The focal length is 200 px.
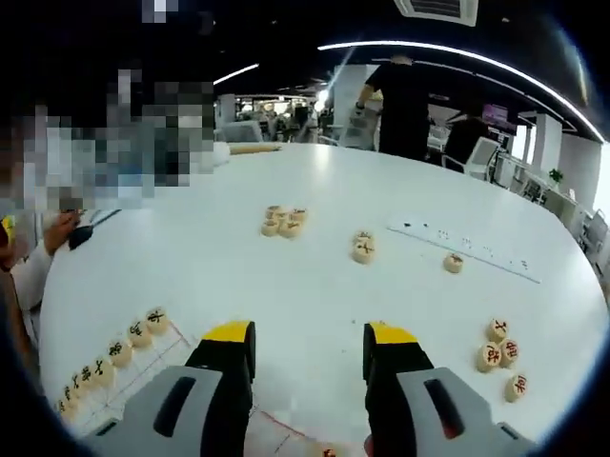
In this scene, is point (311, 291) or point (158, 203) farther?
point (158, 203)

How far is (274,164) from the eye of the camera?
0.61 meters

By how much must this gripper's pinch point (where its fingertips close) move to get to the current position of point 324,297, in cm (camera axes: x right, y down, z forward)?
(0.4, 0.7, 5.3)

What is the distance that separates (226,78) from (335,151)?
507.0 cm

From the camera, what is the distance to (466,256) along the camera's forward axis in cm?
21.3

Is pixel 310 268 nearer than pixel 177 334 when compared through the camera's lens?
No

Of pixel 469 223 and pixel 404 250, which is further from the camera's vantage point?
pixel 469 223

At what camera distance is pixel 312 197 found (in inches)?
14.84

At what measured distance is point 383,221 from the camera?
296mm

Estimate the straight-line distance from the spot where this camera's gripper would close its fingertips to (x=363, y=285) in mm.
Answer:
78

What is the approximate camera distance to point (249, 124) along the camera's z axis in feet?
3.96

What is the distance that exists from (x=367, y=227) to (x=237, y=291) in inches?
7.69

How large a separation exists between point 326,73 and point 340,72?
1.168 feet

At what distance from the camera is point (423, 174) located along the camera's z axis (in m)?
0.53

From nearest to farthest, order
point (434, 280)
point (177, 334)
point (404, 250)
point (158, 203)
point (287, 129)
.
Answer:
point (177, 334) < point (434, 280) < point (404, 250) < point (158, 203) < point (287, 129)

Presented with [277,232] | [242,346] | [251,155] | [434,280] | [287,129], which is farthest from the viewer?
[287,129]

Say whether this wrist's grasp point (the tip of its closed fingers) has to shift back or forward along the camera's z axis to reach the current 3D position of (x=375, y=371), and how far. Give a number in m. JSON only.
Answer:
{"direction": "back", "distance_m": 0.061}

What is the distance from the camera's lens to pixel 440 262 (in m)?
0.21

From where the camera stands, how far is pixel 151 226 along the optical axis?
0.31 meters

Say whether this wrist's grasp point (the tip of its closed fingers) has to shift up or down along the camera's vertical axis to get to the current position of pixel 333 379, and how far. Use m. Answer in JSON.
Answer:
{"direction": "down", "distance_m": 0.050}

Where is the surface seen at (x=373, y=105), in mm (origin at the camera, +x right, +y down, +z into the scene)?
(1185, -2308, 3033)

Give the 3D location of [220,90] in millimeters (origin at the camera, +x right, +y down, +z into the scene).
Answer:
(-2239, -3577, 3854)

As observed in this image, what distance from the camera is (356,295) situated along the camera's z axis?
0.593ft

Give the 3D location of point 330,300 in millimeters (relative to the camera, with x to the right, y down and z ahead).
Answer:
(20, 65, 178)

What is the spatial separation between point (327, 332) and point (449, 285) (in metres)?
0.15

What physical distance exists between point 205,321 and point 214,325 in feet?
0.04

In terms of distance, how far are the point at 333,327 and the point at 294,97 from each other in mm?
5275
